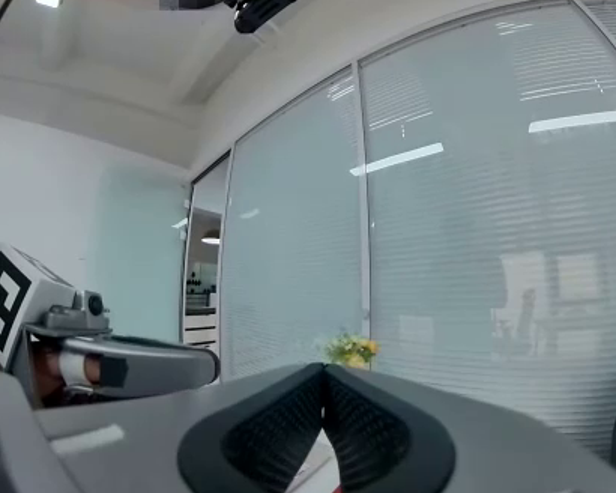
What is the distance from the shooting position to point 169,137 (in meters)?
2.185

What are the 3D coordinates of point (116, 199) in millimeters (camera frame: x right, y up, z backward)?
(-1847, 459, -1827)

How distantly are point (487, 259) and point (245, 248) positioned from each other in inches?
47.74

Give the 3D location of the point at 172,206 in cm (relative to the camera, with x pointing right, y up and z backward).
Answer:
(-145.1, 42.6, -223.0)

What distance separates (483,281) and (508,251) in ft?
0.364

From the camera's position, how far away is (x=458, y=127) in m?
0.621

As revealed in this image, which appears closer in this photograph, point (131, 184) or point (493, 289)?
point (493, 289)

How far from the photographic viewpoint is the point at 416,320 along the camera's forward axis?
0.640 metres

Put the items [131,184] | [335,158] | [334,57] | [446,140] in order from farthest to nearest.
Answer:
[131,184]
[334,57]
[335,158]
[446,140]

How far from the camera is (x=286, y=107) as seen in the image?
1.319 meters

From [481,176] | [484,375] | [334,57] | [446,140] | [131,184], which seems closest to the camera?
[484,375]

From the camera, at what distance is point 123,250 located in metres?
1.859

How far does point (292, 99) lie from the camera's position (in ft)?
4.183

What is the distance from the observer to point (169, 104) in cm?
217.5

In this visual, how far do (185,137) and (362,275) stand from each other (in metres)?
2.605

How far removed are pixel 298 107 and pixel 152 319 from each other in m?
2.245

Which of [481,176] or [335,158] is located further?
[335,158]

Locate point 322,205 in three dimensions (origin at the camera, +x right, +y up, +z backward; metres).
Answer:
(0.062, 0.183, -0.990)

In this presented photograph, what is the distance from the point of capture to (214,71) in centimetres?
206.1

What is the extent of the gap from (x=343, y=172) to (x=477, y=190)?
0.533m

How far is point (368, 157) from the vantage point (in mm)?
858

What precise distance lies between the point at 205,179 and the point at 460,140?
91.82 inches

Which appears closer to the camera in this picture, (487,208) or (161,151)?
(487,208)
